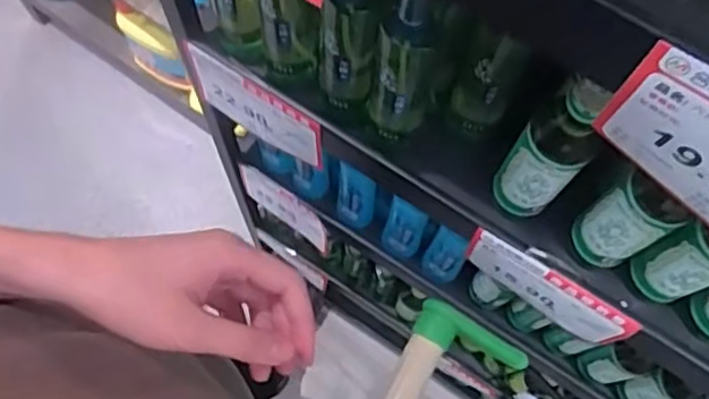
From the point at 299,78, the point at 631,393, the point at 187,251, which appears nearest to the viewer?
the point at 187,251

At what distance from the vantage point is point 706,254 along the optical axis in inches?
18.26

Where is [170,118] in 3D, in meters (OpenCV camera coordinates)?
(-0.386, -0.170, 1.495)

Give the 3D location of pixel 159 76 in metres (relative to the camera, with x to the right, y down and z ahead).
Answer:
(-0.373, -0.235, 1.361)

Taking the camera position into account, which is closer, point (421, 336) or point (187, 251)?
point (187, 251)

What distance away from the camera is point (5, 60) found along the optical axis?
164.5 centimetres

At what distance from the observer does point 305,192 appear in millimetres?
869

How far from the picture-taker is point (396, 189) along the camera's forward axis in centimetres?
61.4

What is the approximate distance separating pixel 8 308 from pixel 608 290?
16.88 inches

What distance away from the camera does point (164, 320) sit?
0.361 metres

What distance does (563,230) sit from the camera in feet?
1.879

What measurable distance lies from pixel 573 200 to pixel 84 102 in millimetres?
1336

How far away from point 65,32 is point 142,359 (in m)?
1.274

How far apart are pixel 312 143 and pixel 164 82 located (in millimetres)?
816

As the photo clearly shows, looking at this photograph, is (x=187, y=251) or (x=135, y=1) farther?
(x=135, y=1)

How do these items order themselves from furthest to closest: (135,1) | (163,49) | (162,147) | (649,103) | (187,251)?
(162,147) → (163,49) → (135,1) → (187,251) → (649,103)

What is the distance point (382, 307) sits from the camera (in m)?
1.119

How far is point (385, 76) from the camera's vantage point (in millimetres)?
494

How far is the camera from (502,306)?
2.692 ft

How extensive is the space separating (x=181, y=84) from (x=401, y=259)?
0.692 metres

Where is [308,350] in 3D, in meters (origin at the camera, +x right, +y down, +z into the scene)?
(-0.026, 0.086, 0.407)

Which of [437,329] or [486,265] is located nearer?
[437,329]

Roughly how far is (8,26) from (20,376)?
147.8 centimetres
